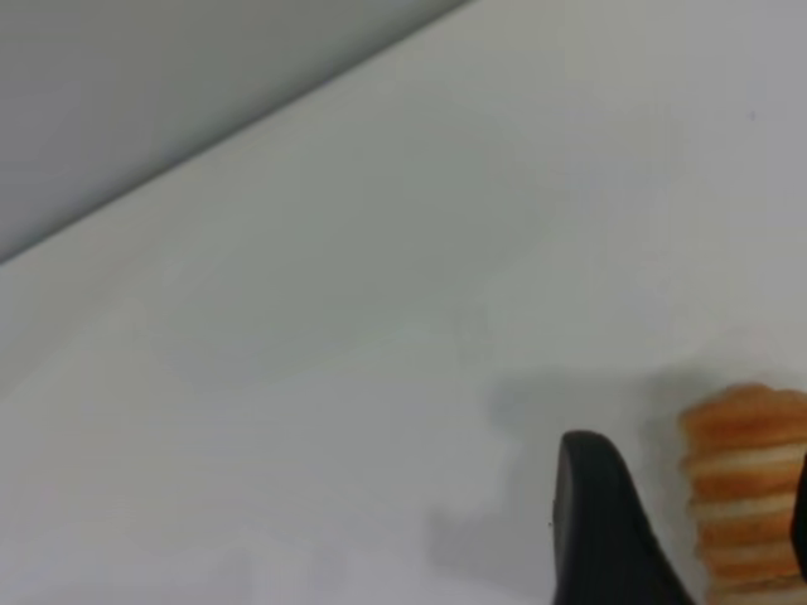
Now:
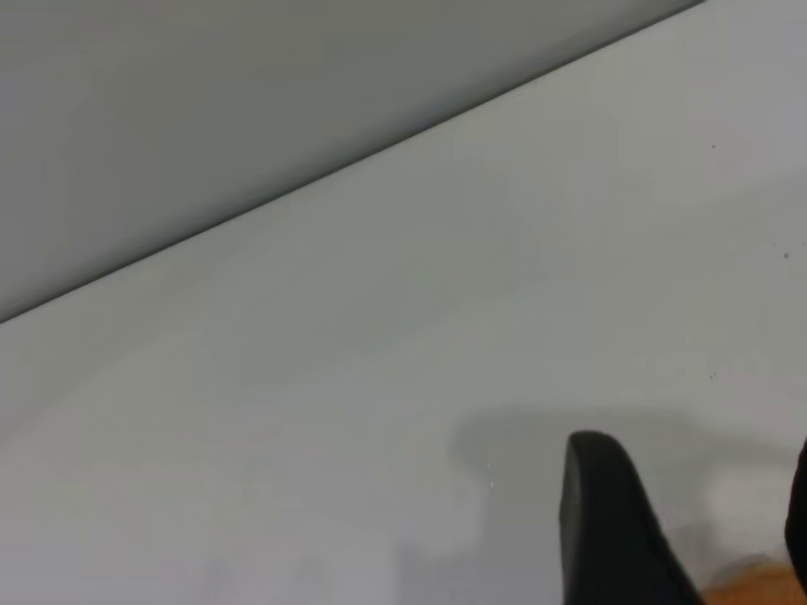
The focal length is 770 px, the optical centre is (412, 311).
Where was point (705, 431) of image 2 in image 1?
[686, 283]
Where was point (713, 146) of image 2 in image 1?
[685, 21]
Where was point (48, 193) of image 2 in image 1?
[70, 116]
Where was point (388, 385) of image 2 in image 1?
[395, 270]
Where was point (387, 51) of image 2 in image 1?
out of view
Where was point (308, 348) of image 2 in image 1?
[320, 244]
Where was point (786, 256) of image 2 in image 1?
[756, 116]
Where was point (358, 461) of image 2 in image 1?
[373, 340]
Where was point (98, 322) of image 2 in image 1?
[127, 238]
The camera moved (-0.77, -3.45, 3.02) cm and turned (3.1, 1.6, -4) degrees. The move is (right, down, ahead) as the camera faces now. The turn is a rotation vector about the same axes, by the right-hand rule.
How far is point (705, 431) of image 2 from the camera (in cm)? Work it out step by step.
Same point in image 1: (686, 283)
Lens distortion: small
Corrected for the turn = (686, 283) rotated by (-3.1, -1.6, 4) degrees = (662, 343)
Parallax in y = 343 − 431 = -88 px
Pixels from centre = 343 − 311 = 32 px
Depth = (focal length × move down − pixels from centre × move ahead) ÷ parallax = (770 × (-3.45) − 32 × 3.02) ÷ (-88) = (-2656.5 − 96.64) ÷ (-88) = -2753.14 ÷ (-88) = 31.3 cm
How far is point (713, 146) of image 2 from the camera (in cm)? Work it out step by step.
Same point in image 1: (685, 21)
Lens distortion: small
Corrected for the turn = (685, 21) rotated by (-3.1, -1.6, 4) degrees = (674, 88)
Parallax in y = 88 − 146 = -58 px
Pixels from centre = 88 − 311 = -223 px
Depth = (focal length × move down − pixels from centre × move ahead) ÷ parallax = (770 × (-3.45) − (-223) × 3.02) ÷ (-58) = (-2656.5 − (-673.46)) ÷ (-58) = -1983.04 ÷ (-58) = 34.2 cm
